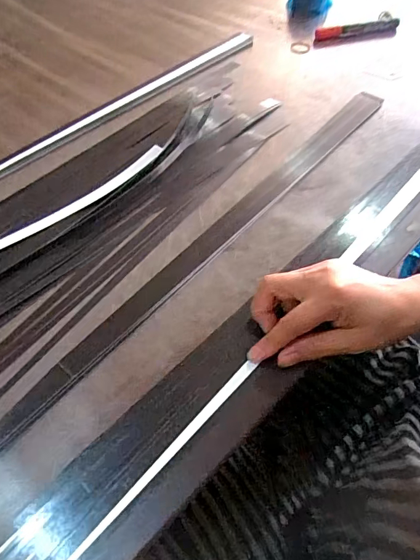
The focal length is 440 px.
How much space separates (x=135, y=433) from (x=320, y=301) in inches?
6.55

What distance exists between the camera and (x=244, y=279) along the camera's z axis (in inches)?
16.02

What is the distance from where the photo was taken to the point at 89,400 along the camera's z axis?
0.340 m

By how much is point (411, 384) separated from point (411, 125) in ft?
1.026

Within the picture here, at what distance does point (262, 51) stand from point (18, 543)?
67.0cm

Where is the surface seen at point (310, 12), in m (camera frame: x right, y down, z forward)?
(0.166, -0.445, 0.737)

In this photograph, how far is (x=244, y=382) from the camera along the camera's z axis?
13.66 inches

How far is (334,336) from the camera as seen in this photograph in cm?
33.8

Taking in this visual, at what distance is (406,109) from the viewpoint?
1.835 ft

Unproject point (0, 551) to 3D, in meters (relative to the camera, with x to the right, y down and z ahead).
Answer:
(-0.133, 0.173, 0.282)

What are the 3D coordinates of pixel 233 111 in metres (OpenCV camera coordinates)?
(0.030, -0.216, 0.566)

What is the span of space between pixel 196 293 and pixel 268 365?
93mm

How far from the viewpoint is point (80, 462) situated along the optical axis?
0.313 m

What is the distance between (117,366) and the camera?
1.168 ft

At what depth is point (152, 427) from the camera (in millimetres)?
325

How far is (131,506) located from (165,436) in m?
0.050

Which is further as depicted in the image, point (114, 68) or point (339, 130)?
point (114, 68)

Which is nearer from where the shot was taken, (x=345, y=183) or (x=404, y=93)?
(x=345, y=183)

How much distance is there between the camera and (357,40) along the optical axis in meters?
0.698

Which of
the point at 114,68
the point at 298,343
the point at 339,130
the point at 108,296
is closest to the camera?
the point at 298,343

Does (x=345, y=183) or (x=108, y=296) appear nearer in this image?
(x=108, y=296)

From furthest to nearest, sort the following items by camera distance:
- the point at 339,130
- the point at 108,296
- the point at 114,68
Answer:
1. the point at 114,68
2. the point at 339,130
3. the point at 108,296

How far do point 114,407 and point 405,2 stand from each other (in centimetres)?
74.9
